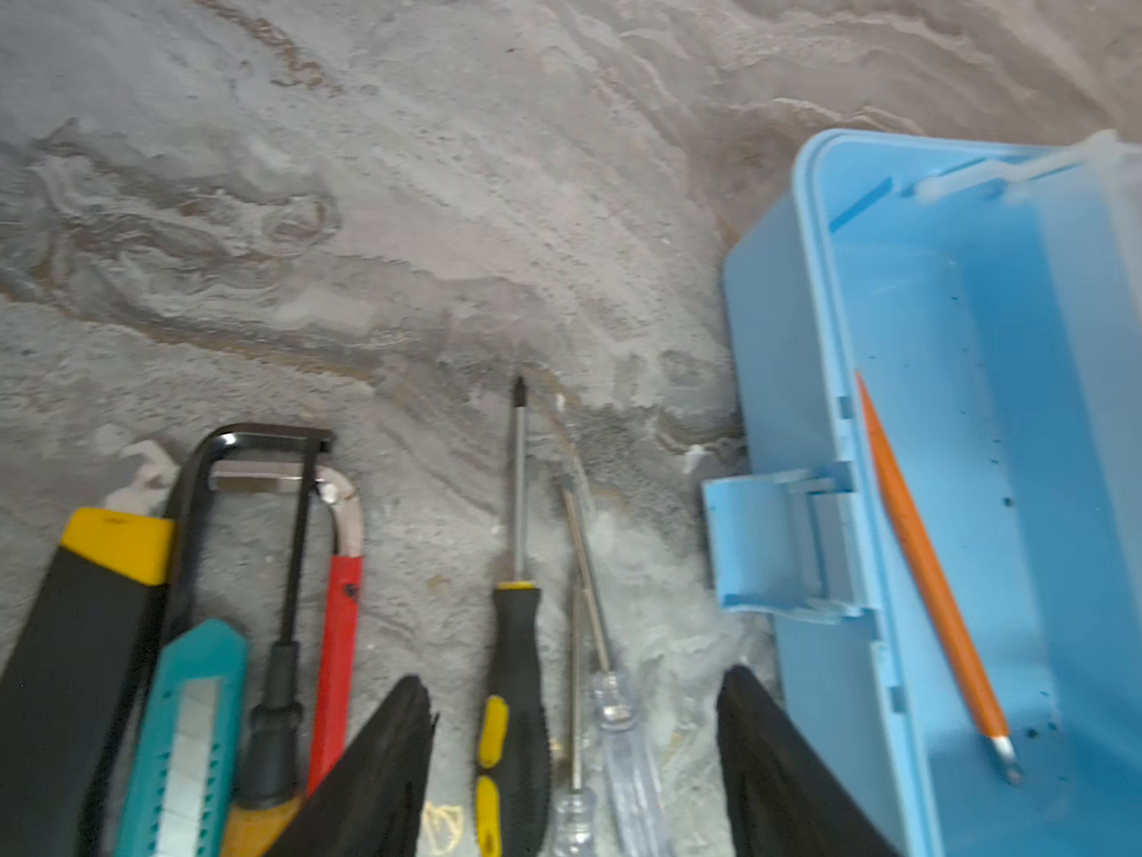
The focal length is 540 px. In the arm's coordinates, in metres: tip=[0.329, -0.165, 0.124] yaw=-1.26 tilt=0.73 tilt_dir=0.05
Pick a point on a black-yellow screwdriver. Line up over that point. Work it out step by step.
Black-yellow screwdriver: pixel (515, 698)
Going straight down, the gripper lands at: (503, 621)
Gap right in the image ≈ 0.004 m
Gap up in the image ≈ -0.022 m
Image right, in the arm's axes = (cos(yaw), sin(yaw)) = (cos(-1.26), sin(-1.26)) = (0.306, -0.952)
Image up, in the arm's axes = (-sin(yaw), cos(yaw)) = (0.952, 0.306)
Move = gap right × image right + gap up × image up = 0.004 × (0.306, -0.952) + (-0.022) × (0.952, 0.306) = (-0.020, -0.011) m
Target = tip + move = (0.329, -0.165) + (-0.020, -0.011) = (0.309, -0.176) m
Distance to move = √((-0.020)² + (-0.011)²) = 0.023 m
Lined up before the move (within 0.02 m)? 0.023 ≥ 0.02, so no
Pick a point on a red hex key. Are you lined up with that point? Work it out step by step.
Red hex key: pixel (335, 648)
Going straight down, the gripper lands at: (503, 621)
Gap right in the image ≈ -0.055 m
Gap up in the image ≈ -0.008 m
Image right, in the arm's axes = (cos(yaw), sin(yaw)) = (cos(-1.26), sin(-1.26)) = (0.306, -0.952)
Image up, in the arm's axes = (-sin(yaw), cos(yaw)) = (0.952, 0.306)
Move = gap right × image right + gap up × image up = -0.055 × (0.306, -0.952) + (-0.008) × (0.952, 0.306) = (-0.024, 0.050) m
Target = tip + move = (0.329, -0.165) + (-0.024, 0.050) = (0.305, -0.115) m
Distance to move = √((-0.024)² + 0.050²) = 0.055 m
Lined up (within 0.02 m)? 0.055 ≥ 0.02, so no
